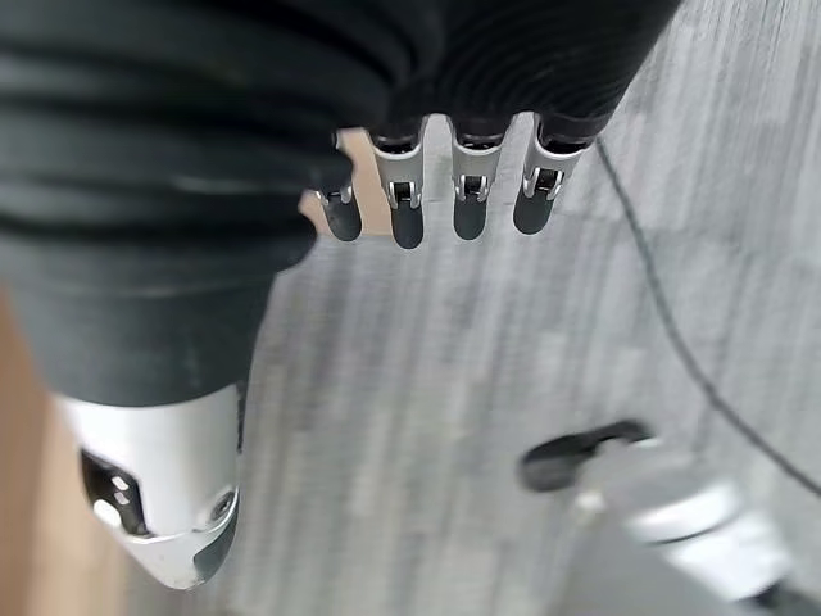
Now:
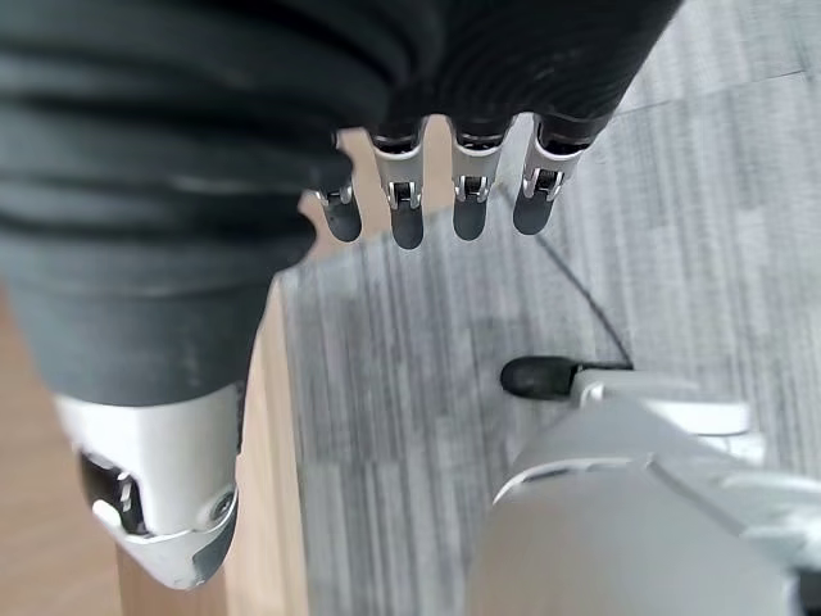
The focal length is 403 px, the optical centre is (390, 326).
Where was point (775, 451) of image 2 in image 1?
[571, 558]
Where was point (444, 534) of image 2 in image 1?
[266, 534]
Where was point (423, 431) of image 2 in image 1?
[279, 435]
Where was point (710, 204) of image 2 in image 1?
[605, 322]
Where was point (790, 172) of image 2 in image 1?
[686, 321]
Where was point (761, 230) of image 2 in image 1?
[638, 363]
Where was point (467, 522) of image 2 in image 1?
[290, 531]
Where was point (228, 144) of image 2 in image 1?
on the gripper
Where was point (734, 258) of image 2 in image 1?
[605, 379]
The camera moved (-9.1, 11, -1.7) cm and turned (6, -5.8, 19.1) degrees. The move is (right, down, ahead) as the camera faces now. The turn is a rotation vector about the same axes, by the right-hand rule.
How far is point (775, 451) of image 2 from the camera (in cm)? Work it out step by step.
In image 1: (571, 558)
Lens distortion: small
Corrected for the turn = (571, 558) rotated by (-6, 5.8, -19.1) degrees = (720, 544)
Shift in y = 544 - 451 = 93 px
Pixels from centre = 544 - 326 = 218 px
Depth = (focal length × move down - pixels from centre × move ahead) / shift = (403 × 11 - 218 × (-1.7)) / 93 = (4433 - (-370.6)) / 93 = 4803.6 / 93 = 51.7 cm
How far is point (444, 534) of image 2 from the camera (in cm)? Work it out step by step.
In image 1: (266, 534)
Lens distortion: small
Corrected for the turn = (266, 534) rotated by (-6, 5.8, -19.1) degrees = (387, 610)
Shift in y = 610 - 534 = 76 px
Pixels from centre = 610 - 326 = 284 px
Depth = (focal length × move down - pixels from centre × move ahead) / shift = (403 × 11 - 284 × (-1.7)) / 76 = (4433 - (-482.8)) / 76 = 4915.8 / 76 = 64.7 cm
